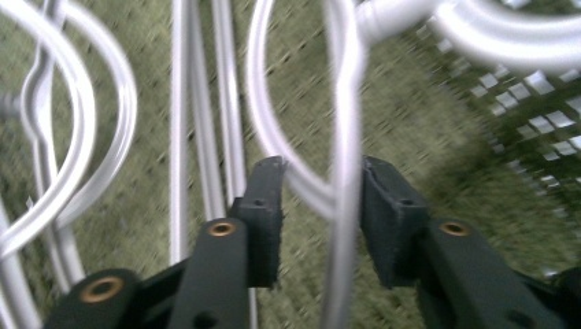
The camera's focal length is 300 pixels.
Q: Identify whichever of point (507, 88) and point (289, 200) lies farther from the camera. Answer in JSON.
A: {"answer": "point (289, 200)"}
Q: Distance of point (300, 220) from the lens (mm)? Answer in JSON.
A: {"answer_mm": 172}
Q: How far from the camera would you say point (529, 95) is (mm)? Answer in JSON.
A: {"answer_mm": 122}
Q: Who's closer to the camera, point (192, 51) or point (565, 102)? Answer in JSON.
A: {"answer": "point (565, 102)"}
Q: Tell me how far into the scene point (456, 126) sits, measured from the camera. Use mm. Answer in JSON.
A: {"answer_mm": 166}
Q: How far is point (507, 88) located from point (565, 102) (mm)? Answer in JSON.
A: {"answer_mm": 24}
